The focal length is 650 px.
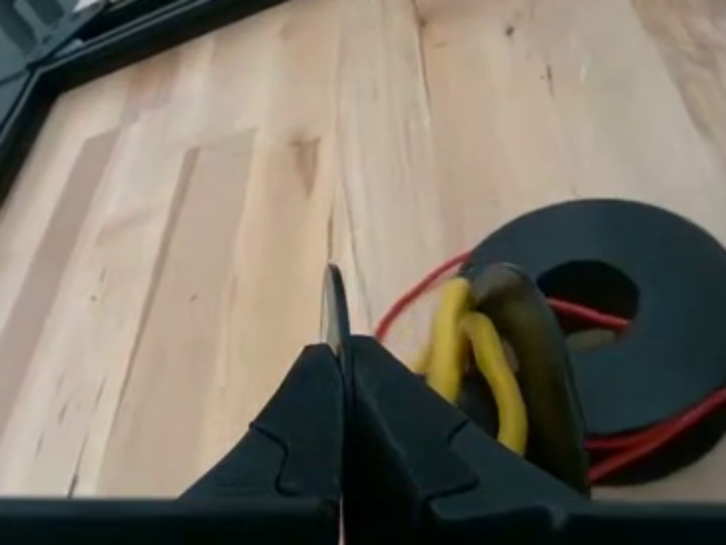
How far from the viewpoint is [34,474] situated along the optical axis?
0.772ft

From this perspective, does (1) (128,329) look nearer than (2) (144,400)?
No

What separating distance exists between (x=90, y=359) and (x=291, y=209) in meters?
0.11

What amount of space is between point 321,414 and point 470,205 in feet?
0.58

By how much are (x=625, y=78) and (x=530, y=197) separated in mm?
65

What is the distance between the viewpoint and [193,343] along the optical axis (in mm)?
248

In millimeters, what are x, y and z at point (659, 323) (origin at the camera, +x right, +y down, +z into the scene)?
(67, 12, 156)

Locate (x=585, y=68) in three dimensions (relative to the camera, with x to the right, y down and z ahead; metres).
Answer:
(0.087, -0.081, 0.265)

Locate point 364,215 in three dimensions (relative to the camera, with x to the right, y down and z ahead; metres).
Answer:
(0.000, -0.023, 0.258)

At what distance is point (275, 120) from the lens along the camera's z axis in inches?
12.72

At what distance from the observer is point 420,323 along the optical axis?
21.8 cm

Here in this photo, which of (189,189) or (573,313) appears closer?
(573,313)

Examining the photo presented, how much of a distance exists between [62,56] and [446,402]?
45.9cm

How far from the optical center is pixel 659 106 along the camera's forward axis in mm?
240

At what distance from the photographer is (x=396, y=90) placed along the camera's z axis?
0.987 ft

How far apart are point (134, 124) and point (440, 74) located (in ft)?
0.63

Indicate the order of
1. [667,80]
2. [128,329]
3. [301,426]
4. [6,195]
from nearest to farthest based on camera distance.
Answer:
[301,426] → [667,80] → [128,329] → [6,195]

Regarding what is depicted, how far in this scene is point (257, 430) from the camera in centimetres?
7.1

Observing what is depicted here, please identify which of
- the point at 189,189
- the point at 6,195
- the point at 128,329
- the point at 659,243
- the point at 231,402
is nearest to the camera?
the point at 659,243

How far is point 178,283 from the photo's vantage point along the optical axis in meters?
0.27

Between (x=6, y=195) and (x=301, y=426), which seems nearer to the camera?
(x=301, y=426)

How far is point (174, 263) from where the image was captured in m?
0.28
